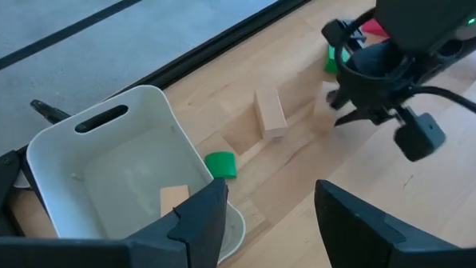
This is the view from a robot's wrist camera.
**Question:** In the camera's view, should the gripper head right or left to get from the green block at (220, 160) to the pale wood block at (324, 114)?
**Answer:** right

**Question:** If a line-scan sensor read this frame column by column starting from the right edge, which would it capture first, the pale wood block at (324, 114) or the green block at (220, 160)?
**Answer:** the pale wood block

